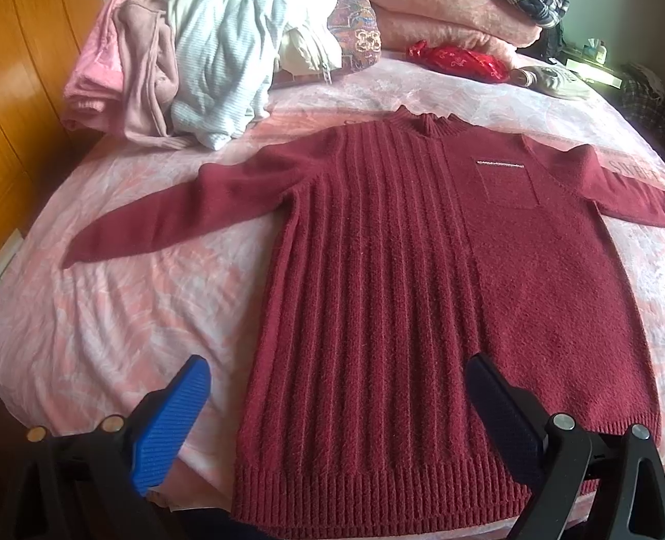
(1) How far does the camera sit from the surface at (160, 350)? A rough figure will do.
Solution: Estimated at 0.31 m.
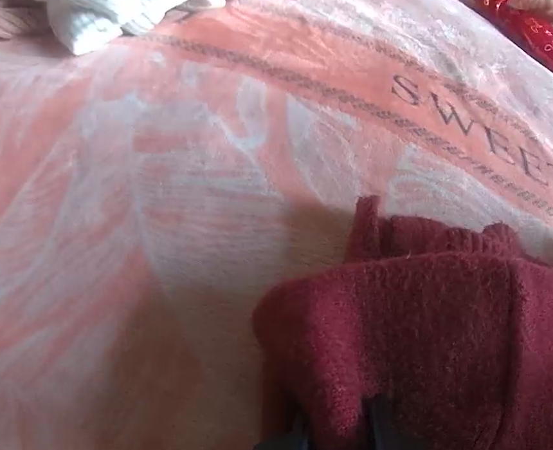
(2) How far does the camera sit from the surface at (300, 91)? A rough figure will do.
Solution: Estimated at 0.26 m.
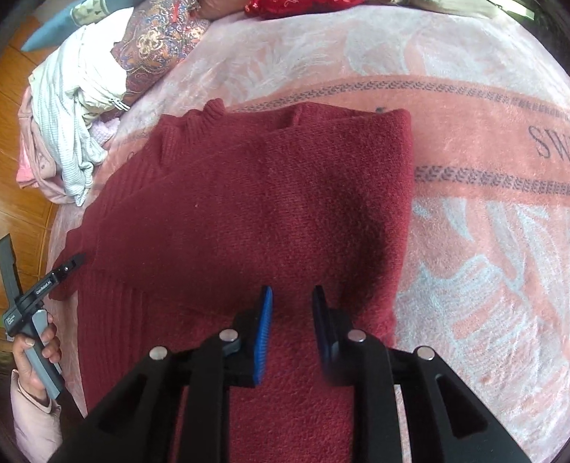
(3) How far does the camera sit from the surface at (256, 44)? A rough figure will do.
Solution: Estimated at 0.31 m.
